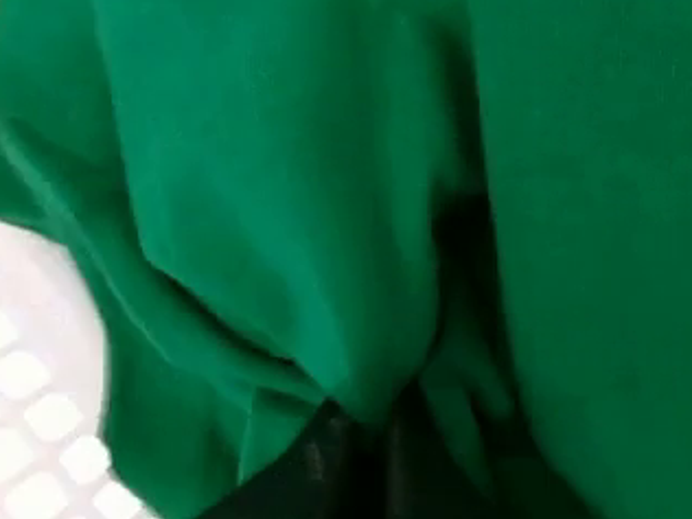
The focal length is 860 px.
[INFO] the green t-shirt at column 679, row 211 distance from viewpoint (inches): 4
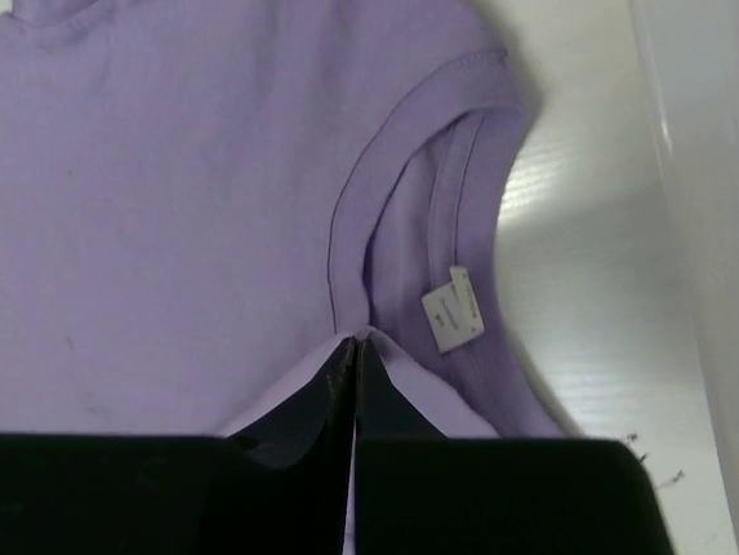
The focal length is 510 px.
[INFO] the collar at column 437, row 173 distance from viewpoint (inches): 8
